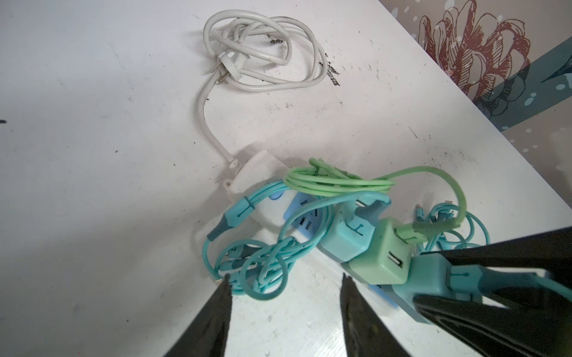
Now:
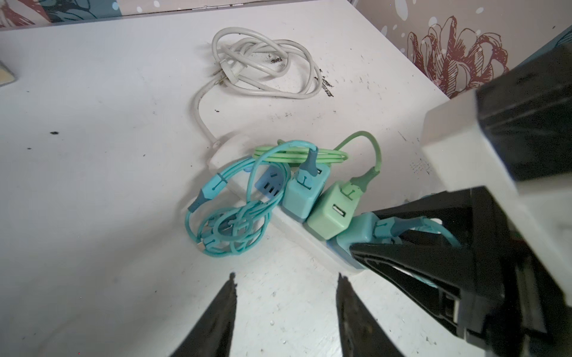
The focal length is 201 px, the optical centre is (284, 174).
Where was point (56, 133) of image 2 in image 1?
[5, 121]
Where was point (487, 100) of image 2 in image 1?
moved
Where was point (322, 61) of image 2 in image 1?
[327, 44]
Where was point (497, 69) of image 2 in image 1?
[516, 61]
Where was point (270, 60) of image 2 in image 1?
[268, 41]
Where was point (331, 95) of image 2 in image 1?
[337, 83]
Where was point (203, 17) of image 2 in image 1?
out of view
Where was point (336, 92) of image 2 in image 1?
[343, 80]
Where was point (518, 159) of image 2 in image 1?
moved
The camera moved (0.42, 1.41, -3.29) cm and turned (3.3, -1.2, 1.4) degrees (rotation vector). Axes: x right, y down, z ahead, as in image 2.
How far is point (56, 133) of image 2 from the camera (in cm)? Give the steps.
In image 1: (5, 121)
Lens distortion: small
Without the rotation = (5, 121) rotated by (-3.3, 1.2, -1.4) degrees = (19, 141)
Parallax in x = 19 − 56 = -37 px
Pixels from centre = 19 − 284 = -265 px
Depth = (focal length × move right − pixels from centre × move ahead) ÷ parallax = (201 × 0.42 − (-265) × (-3.29)) ÷ (-37) = (84.42 − 871.85) ÷ (-37) = -787.43 ÷ (-37) = 21.3 cm
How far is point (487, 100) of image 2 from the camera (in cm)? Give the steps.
In image 1: it moved, so can't triangulate
Estimated depth ≈ 6.9 cm
